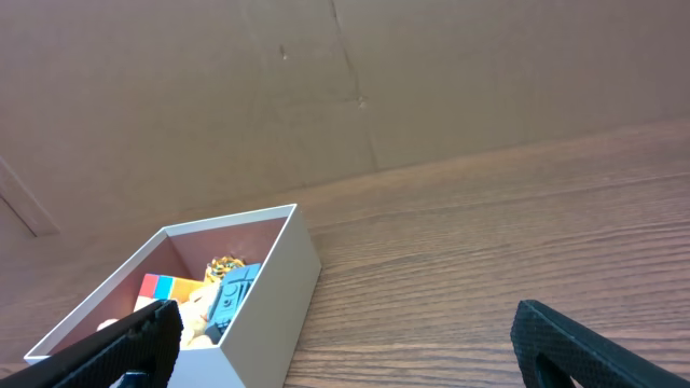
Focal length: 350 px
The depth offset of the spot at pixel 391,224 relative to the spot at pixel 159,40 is -11.1 centimetres.
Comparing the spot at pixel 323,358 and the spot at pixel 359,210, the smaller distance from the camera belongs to the spot at pixel 323,358.
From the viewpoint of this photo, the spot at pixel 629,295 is 28.1 centimetres away.
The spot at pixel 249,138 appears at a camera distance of 65.1 centimetres.
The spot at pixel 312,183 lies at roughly 67.7 centimetres from the camera.
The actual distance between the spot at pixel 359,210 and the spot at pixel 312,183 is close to 17.1 centimetres.
